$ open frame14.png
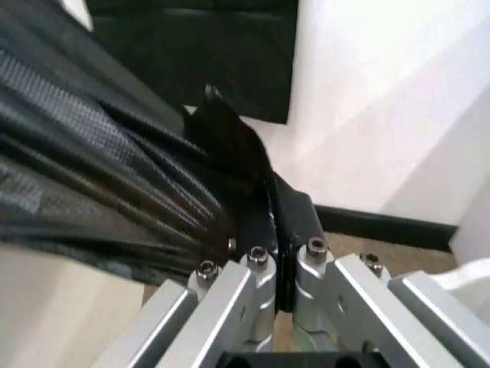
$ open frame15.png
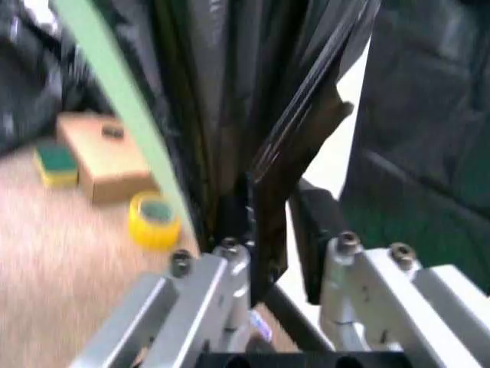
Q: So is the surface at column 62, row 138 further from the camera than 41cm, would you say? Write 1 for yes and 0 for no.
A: 1
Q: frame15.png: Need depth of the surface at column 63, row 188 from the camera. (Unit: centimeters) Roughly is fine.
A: 58cm.
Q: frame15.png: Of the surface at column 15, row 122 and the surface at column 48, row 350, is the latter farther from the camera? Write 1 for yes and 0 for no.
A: 0
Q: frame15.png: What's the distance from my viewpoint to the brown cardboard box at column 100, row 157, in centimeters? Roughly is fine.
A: 62cm.
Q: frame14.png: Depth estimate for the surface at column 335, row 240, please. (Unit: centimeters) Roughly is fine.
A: 51cm.
